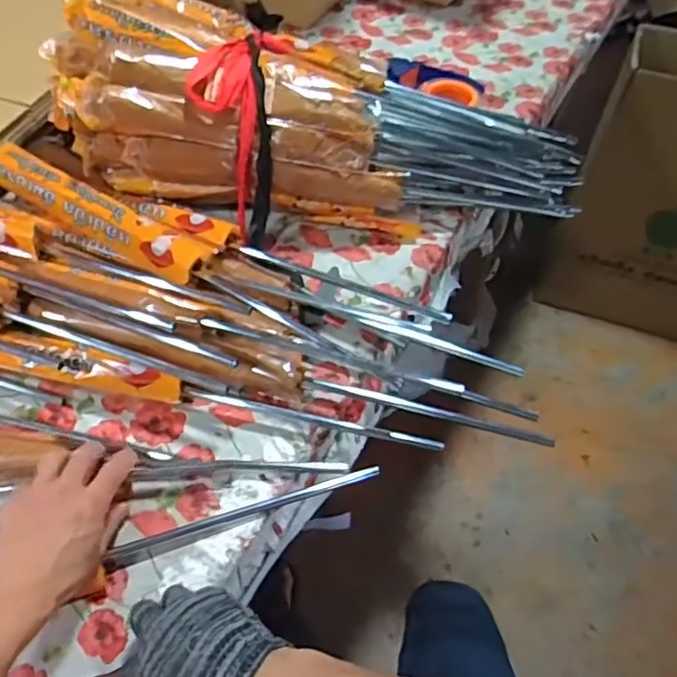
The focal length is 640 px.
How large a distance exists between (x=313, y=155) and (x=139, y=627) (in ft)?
1.70

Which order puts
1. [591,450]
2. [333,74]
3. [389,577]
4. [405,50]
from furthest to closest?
[591,450]
[389,577]
[405,50]
[333,74]

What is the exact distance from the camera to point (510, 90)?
3.414 feet

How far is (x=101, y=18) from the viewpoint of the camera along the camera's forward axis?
0.69 metres

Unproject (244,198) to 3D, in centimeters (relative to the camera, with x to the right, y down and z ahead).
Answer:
(-11.0, -16.2, 74.9)

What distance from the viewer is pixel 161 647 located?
1.441 feet

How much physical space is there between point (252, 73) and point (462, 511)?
1036 millimetres

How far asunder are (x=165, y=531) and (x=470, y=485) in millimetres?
991

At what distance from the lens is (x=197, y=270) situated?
66.7cm

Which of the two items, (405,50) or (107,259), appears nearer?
(107,259)

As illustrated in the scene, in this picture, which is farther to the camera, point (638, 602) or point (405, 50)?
point (638, 602)

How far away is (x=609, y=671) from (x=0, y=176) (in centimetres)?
139.4

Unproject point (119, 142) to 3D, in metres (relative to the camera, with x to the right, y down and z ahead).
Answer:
(-0.252, -0.225, 0.735)

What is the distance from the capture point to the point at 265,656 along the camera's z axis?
41.6cm

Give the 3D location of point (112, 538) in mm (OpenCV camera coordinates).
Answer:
(-197, 173, 537)

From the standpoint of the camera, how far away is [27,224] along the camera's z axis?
661mm

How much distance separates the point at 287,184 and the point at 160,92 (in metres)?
0.17

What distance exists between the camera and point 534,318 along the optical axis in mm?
1821

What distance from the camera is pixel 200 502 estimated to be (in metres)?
0.57

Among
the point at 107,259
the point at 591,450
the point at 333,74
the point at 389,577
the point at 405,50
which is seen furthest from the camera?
the point at 591,450

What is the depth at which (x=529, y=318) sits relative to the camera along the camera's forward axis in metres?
1.83

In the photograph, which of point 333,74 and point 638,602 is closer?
point 333,74

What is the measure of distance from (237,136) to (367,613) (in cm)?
99.3
